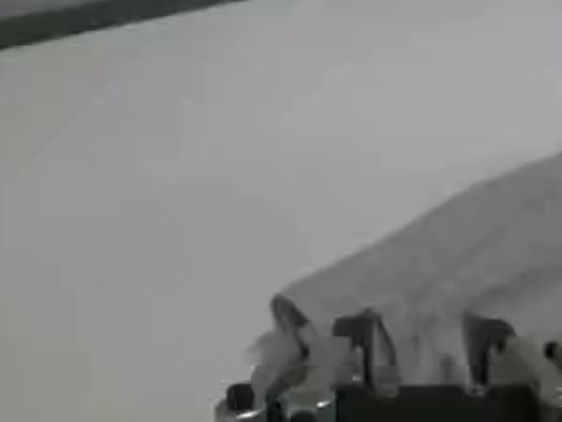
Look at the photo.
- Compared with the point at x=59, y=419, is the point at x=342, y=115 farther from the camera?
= yes
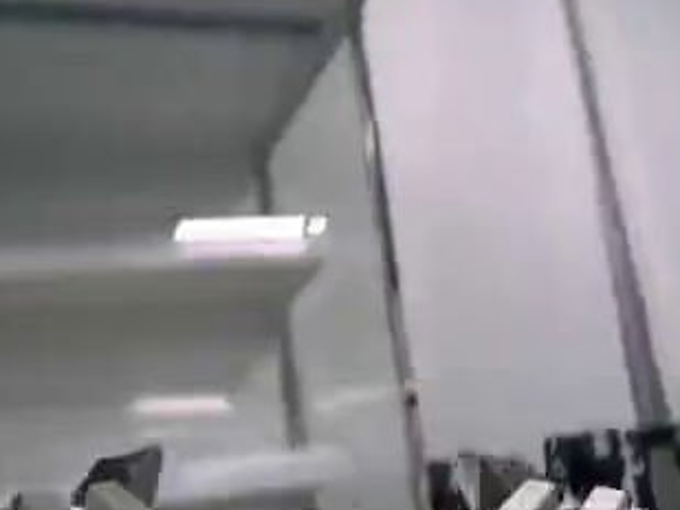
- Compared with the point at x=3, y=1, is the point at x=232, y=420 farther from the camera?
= yes
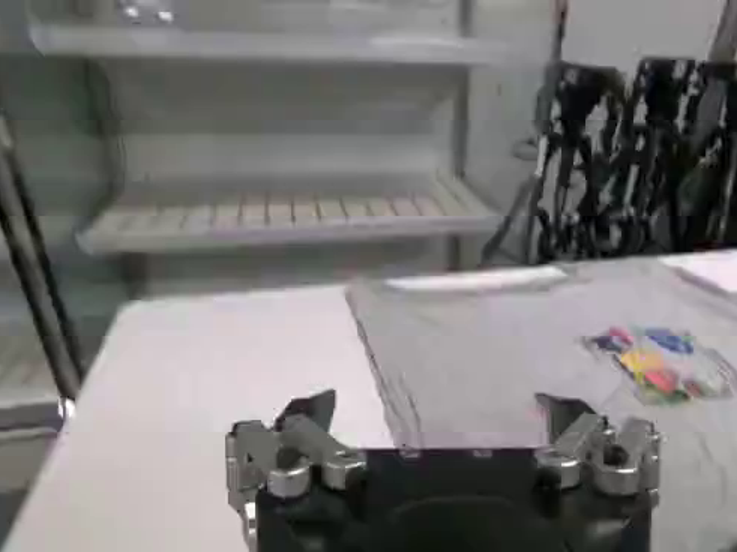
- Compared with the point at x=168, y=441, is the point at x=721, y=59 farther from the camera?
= yes
